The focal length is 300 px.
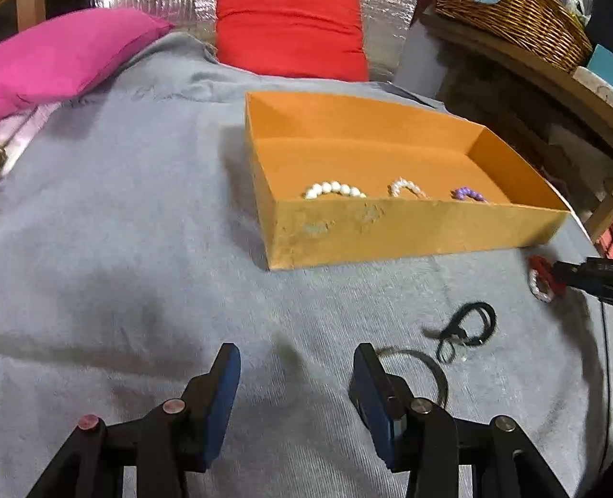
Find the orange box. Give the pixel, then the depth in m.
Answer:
[396,229], 0.198 m

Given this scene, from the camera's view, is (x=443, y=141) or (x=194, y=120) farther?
(x=443, y=141)

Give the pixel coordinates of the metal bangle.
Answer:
(420, 368)

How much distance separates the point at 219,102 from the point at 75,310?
35.8 centimetres

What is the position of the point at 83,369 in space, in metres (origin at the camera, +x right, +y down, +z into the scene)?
(-0.137, 0.071, 0.131)

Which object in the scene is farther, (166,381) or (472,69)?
(472,69)

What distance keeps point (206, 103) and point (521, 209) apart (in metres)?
0.423

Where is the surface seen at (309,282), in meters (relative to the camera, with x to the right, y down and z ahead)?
(0.002, 0.023, 0.204)

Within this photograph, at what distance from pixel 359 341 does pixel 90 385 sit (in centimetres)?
17.2

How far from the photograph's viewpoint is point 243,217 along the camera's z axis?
0.238m

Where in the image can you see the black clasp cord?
(468, 330)

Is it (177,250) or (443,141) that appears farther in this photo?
(443,141)

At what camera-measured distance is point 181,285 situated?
186 millimetres

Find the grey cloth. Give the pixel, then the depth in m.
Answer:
[103,258], 0.188 m

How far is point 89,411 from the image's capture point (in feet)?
0.378

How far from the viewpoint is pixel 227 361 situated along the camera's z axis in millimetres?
100

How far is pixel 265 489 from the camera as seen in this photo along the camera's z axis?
111 millimetres

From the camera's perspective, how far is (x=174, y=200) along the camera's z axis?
240 mm

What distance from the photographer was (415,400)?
0.250 feet

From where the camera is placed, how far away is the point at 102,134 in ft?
1.014

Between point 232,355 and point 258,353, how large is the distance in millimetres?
62
